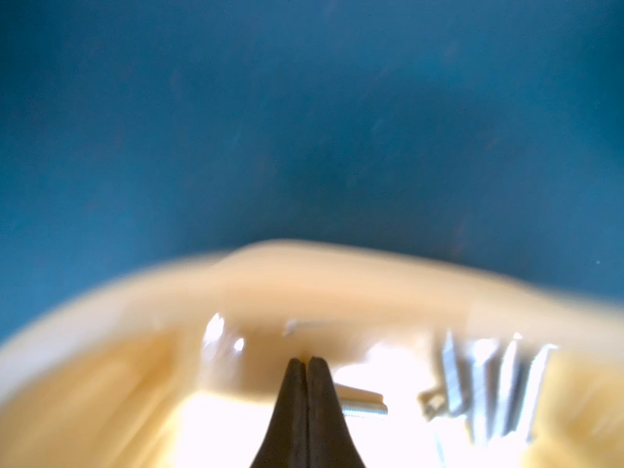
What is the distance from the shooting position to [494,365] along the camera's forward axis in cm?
9.9

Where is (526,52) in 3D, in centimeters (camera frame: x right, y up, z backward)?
(6.8, 5.4, -8.3)

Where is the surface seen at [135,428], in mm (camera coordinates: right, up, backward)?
(-68, -71, -103)

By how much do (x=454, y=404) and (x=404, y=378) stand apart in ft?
0.07

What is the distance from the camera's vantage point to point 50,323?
96 mm

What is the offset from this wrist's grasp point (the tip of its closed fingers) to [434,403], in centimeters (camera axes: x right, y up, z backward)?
(4.7, -1.2, -0.5)

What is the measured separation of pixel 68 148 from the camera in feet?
0.28

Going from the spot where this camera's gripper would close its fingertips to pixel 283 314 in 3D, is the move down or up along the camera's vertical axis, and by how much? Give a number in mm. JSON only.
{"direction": "up", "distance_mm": 21}

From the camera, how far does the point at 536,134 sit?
0.09m

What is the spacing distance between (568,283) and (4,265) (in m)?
0.20

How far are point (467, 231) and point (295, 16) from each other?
87mm

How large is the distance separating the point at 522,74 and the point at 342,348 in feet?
0.34

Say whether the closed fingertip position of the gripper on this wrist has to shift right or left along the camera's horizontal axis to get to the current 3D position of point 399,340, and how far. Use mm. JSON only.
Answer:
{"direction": "right", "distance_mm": 33}

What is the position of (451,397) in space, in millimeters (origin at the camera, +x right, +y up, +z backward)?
(52, -58, -101)

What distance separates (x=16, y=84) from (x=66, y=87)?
16 mm

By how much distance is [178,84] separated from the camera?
83mm

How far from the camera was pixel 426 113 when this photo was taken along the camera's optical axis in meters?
0.09

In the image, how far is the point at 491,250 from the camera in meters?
0.09

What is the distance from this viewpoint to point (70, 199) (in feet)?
0.29

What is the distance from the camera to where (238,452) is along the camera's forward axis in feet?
0.35

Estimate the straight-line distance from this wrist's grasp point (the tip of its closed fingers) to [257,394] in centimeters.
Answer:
2.2

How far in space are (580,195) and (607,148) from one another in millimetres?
16
